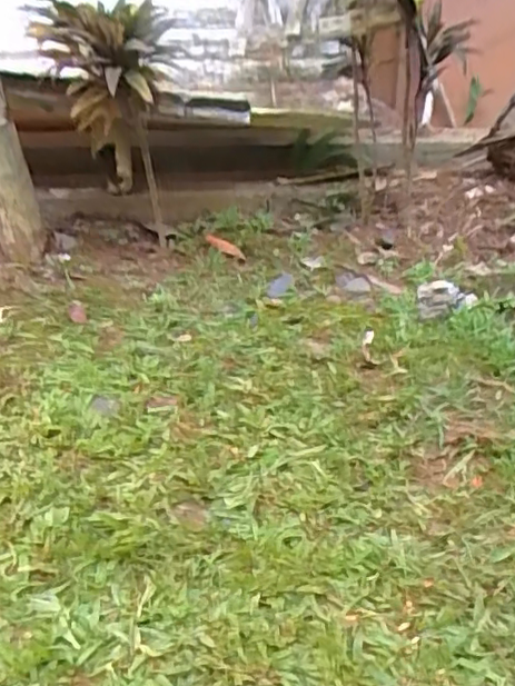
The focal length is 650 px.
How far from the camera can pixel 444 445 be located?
74.8 cm

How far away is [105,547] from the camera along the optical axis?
652mm

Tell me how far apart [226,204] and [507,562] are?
902mm

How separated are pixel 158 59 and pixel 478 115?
1.099 meters

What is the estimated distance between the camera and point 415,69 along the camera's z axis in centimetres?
126.8

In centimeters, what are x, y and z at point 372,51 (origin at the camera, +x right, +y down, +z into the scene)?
(19.9, -47.5, 117.8)

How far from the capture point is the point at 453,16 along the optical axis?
1105 mm

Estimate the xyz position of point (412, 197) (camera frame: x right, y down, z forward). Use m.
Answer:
(0.301, -0.271, 1.291)

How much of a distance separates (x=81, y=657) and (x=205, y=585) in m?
0.126

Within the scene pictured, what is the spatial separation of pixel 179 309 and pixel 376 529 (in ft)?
1.791

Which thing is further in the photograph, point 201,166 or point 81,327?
point 201,166

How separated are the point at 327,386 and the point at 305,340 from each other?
0.412ft

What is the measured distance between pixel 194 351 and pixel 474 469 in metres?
0.439

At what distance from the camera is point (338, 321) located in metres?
1.011

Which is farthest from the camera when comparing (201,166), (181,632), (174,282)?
(201,166)

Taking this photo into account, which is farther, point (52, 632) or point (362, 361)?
point (362, 361)

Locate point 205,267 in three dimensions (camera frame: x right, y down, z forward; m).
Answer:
(-0.085, -0.120, 1.173)

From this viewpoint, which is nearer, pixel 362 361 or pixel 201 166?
pixel 362 361

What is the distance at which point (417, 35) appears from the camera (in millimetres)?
1135

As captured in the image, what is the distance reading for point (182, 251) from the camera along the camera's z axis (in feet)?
3.975

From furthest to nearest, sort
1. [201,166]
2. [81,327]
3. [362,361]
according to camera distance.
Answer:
[201,166] > [81,327] > [362,361]

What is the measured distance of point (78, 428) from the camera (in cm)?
81.9

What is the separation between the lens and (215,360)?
0.922 meters
